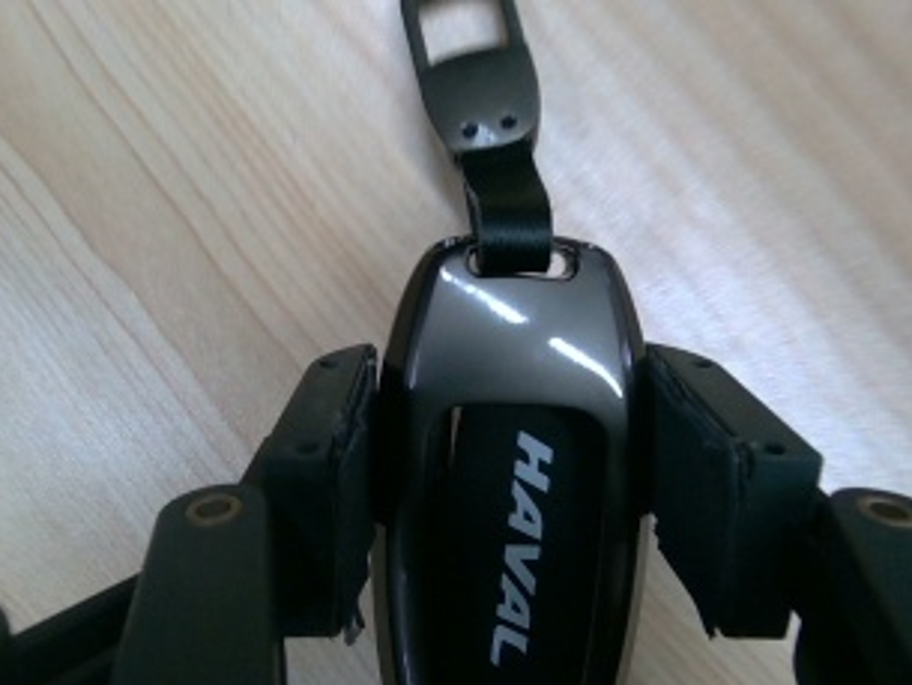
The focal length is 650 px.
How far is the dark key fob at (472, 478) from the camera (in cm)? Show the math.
Physical size ≈ 3.3 cm
Edge pixels: (384, 478), (635, 478)
Apparent size = 635 - 384 = 251 px
Depth = focal length · physical size / apparent size = 650 · 3.3 / 251 = 8.5 cm
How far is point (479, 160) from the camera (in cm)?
10.1
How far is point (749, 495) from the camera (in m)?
0.07
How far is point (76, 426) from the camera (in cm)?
13.2
